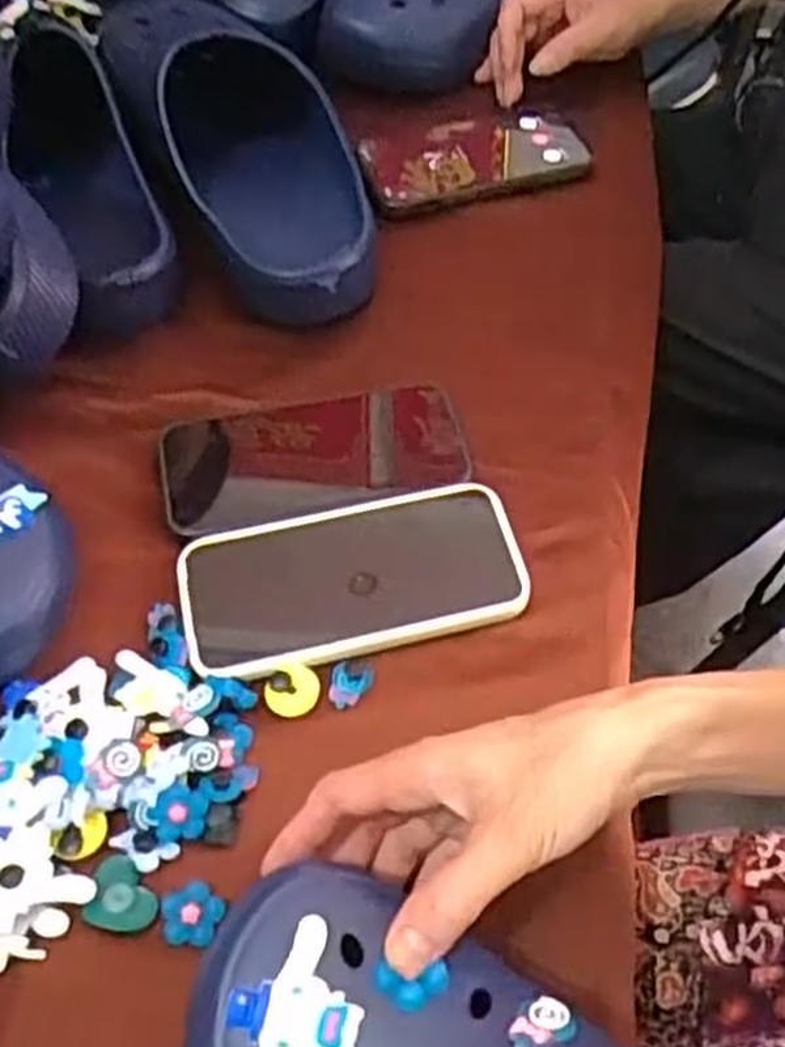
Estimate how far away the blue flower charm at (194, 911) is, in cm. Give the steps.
Edges: (196, 880), (196, 950)
Actual span across the line of sight ≈ 2.8 cm
Apparent span = 950 - 880 = 70 px
Focal length ≈ 1000 px
Distance from the camera = focal length * actual span / apparent span = 1000 * 2.8 / 70 = 40.0 cm
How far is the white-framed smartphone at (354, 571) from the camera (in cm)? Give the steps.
Edges: (180, 617), (518, 544)
Actual span across the line of sight ≈ 17.2 cm
Apparent span = sqrt((518 - 180)^2 + (617 - 544)^2) = 346 px
Distance from the camera = focal length * actual span / apparent span = 1000 * 17.2 / 346 = 49.7 cm
